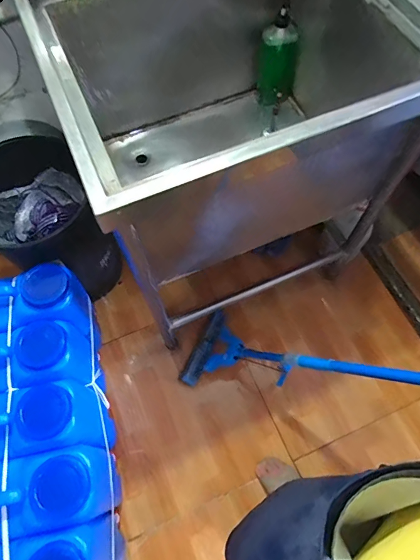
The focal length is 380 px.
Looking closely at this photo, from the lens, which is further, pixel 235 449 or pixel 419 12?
pixel 235 449

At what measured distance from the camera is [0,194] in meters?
1.192

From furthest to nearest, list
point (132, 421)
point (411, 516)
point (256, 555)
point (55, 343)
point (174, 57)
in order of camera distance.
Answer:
point (132, 421), point (174, 57), point (55, 343), point (256, 555), point (411, 516)

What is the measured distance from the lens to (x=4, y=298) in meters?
1.024

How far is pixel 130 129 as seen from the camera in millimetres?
1170

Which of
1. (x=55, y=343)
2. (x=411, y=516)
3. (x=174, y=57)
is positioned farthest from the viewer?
(x=174, y=57)

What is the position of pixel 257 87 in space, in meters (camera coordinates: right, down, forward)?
(0.151, -0.603, 1.198)

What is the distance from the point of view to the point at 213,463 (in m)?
1.206

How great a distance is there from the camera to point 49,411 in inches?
34.70

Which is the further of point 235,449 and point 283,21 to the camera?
point 235,449

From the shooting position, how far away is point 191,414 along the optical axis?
1.318m

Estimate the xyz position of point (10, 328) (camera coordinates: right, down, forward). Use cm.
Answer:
(-53.7, 13.4, 101.6)

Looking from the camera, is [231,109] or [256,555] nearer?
[256,555]

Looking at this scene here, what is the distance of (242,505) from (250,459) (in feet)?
0.432

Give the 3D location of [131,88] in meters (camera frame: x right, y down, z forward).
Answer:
(-0.233, -0.569, 1.136)

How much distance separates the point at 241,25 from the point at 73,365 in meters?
1.064

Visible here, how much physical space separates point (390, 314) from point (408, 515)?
4.266ft

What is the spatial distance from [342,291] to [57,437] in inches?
43.48

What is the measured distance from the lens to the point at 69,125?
608 mm

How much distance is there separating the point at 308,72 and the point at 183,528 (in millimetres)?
1429

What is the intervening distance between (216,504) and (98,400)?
1.612 feet

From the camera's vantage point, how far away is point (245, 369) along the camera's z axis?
4.478 feet

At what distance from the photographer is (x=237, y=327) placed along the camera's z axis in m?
1.414
